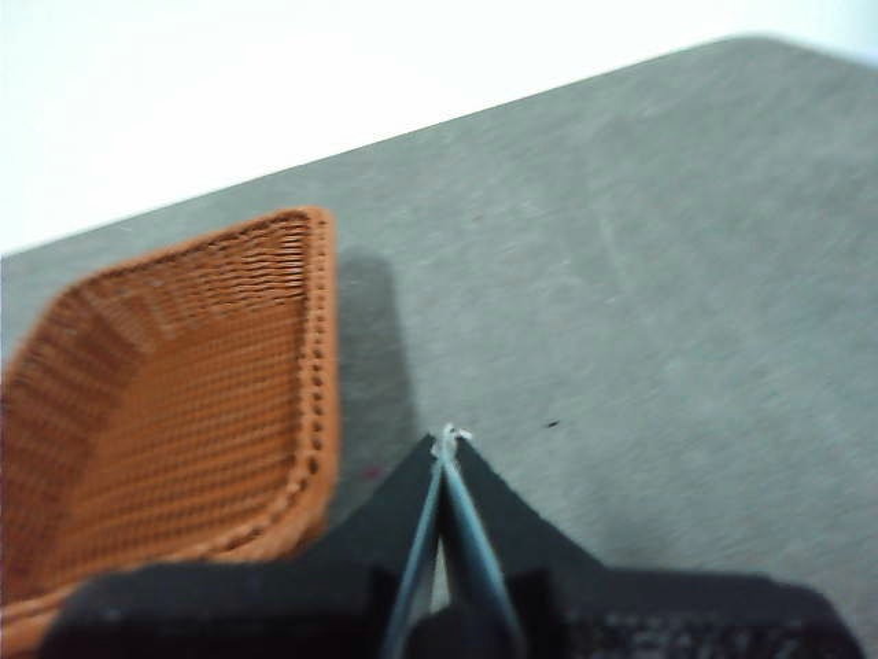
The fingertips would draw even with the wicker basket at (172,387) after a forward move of 23 centimeters.
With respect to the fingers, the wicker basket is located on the left.
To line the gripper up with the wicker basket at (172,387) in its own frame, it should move 17 centimeters left and 10 centimeters down.
